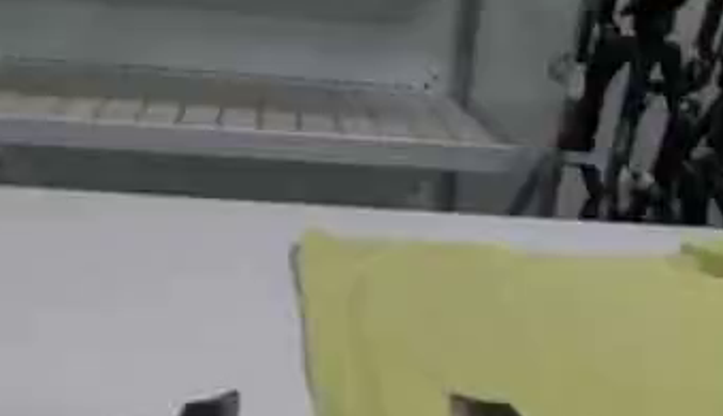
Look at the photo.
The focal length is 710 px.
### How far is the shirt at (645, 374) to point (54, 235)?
approximately 35.4 centimeters

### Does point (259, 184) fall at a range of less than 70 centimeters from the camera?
no

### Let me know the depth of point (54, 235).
approximately 43.7 centimeters

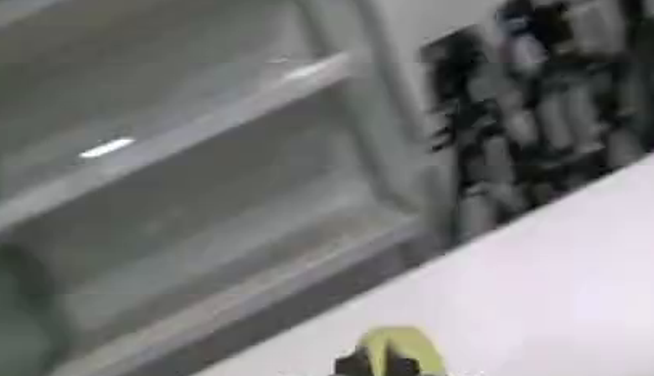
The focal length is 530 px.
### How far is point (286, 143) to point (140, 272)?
approximately 51.7 centimeters

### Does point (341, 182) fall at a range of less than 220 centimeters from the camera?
yes

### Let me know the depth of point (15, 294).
approximately 123.9 centimeters

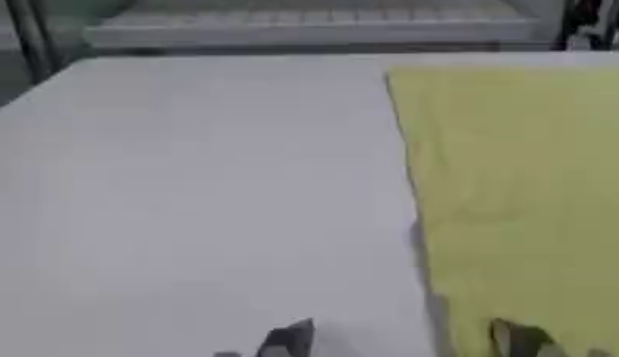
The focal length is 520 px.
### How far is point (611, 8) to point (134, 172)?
approximately 112.2 centimeters

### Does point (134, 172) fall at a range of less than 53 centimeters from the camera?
yes

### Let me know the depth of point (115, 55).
approximately 121.2 centimeters

